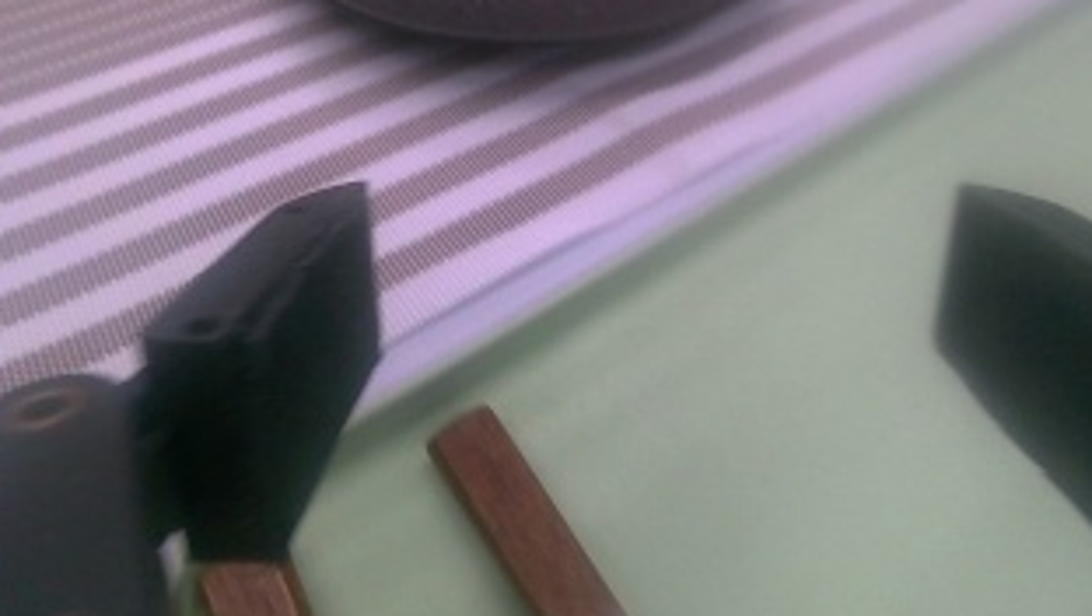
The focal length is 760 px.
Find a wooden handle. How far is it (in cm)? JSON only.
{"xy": [474, 453], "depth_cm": 15.6}
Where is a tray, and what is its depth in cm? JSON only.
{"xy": [796, 488], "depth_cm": 16.2}
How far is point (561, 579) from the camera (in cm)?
13.9
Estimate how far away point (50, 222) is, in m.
0.207
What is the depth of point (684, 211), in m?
0.214
